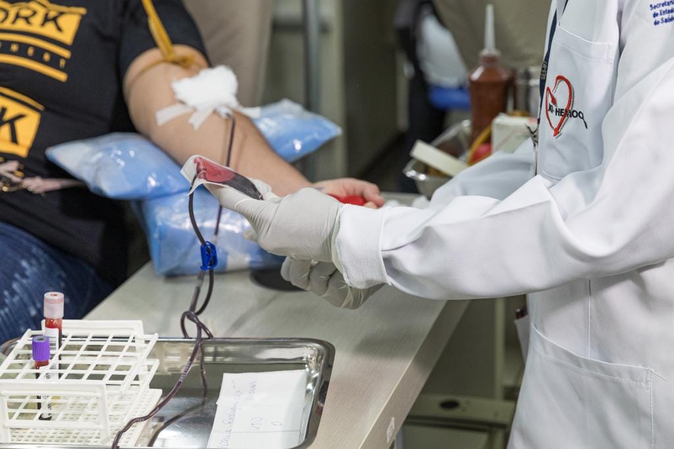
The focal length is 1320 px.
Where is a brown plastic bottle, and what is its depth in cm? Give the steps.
Location: (487, 84)
Edge pixels: (471, 142), (490, 4)
Span in pixels = √((490 - 471)² + (142 - 4)²) = 139 px
True span ≈ 19.6 cm
Distance from the camera = focal length × true span / span in pixels = 1320 × 19.6 / 139 = 186.1 cm
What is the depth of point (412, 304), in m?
1.615
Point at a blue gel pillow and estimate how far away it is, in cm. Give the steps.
Location: (162, 172)
Edge pixels: (51, 160), (339, 128)
Span in pixels = √((339 - 51)² + (160 - 128)²) = 290 px
True span ≈ 39.0 cm
Distance from the camera = focal length × true span / span in pixels = 1320 × 39.0 / 290 = 177.5 cm
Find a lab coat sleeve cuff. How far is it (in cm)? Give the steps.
Location: (361, 246)
Edge pixels: (358, 206), (363, 288)
Span in pixels = √((363 - 358)² + (288 - 206)²) = 82 px
True span ≈ 8.4 cm
Distance from the camera = focal length × true span / span in pixels = 1320 × 8.4 / 82 = 135.2 cm
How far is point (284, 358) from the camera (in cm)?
149.7
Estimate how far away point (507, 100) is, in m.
1.886
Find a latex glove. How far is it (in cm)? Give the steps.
Location: (287, 220)
Edge pixels: (206, 185), (333, 236)
Span in pixels = √((333 - 206)² + (236 - 185)²) = 137 px
True span ≈ 14.3 cm
Distance from the camera = focal length × true span / span in pixels = 1320 × 14.3 / 137 = 137.8 cm
